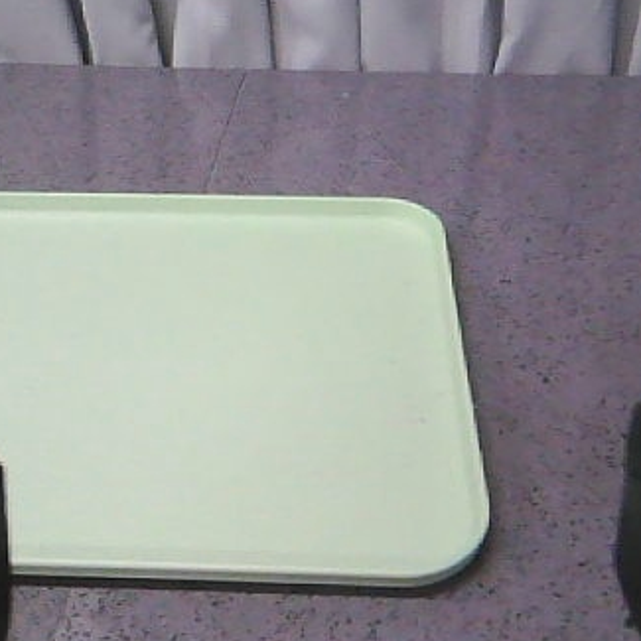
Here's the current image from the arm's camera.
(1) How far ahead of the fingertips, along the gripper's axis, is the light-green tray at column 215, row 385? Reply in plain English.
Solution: Counting only the direction the gripper points, the light-green tray at column 215, row 385 is ahead of the jaw tips by 11.5in.
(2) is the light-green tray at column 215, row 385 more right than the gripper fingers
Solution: nope
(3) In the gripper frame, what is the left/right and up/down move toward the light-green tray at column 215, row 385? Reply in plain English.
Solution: To center the light-green tray at column 215, row 385 on the tool axis, the gripper moves 1.5in to the left and 5.7in down.
